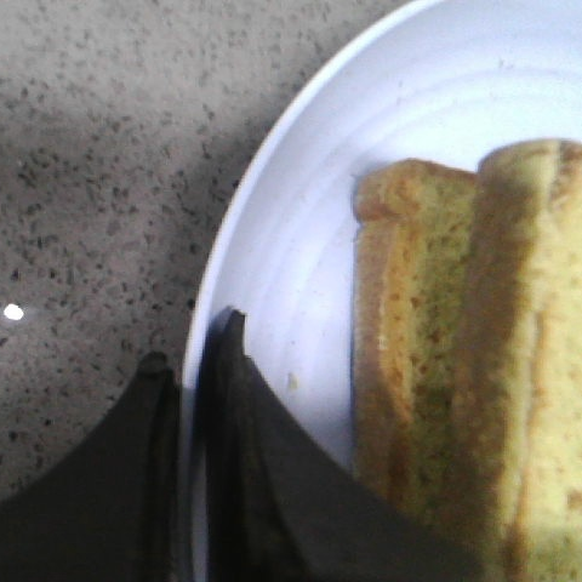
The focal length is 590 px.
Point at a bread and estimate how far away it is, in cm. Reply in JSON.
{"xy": [414, 205], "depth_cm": 13.3}
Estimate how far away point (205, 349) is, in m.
0.119
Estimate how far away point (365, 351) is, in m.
0.140
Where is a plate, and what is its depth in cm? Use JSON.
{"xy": [451, 79], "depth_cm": 15.8}
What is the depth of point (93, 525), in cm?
6.2
